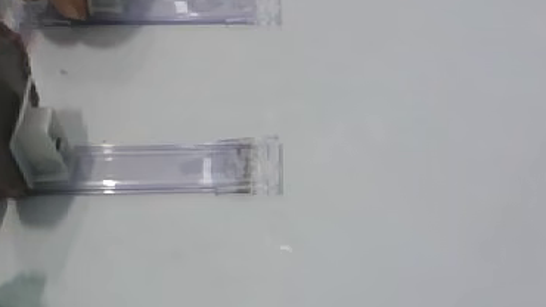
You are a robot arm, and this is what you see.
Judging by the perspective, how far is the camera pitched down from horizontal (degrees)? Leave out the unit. 48
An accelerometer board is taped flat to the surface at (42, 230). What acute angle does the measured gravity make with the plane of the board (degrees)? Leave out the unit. 90
